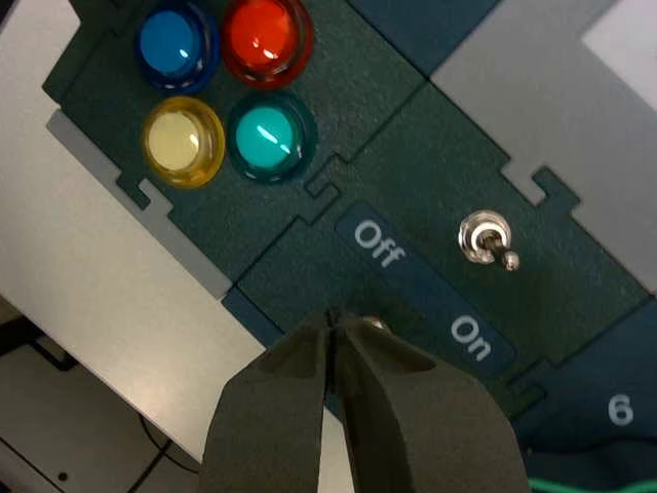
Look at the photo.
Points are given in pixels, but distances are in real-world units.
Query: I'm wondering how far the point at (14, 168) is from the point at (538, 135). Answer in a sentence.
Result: It comes to 12.2in.
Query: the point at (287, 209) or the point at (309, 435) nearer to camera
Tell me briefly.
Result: The point at (309, 435), I think.
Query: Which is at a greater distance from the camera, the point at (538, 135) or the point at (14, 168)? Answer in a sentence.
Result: It would be the point at (14, 168).
